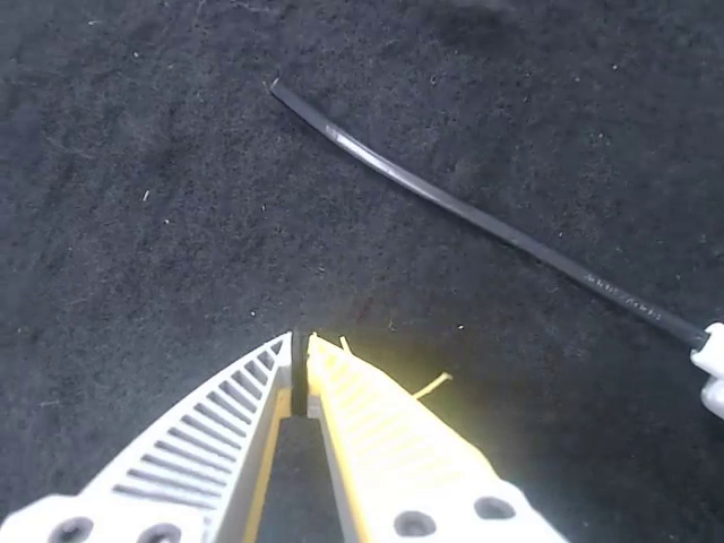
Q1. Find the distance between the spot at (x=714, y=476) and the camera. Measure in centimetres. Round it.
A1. Seen from the camera, the spot at (x=714, y=476) lies at a depth of 12 centimetres.

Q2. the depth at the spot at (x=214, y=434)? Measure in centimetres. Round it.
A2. The distance between the lens and the spot at (x=214, y=434) is 9 centimetres.

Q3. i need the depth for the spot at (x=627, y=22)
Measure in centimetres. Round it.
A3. From the viewpoint of this photo, the spot at (x=627, y=22) is 14 centimetres away.

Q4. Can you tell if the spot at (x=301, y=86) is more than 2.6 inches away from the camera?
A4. yep

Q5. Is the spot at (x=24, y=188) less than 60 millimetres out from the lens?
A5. nope

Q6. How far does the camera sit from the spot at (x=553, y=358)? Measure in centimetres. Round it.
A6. The camera is separated from the spot at (x=553, y=358) by 13 centimetres.

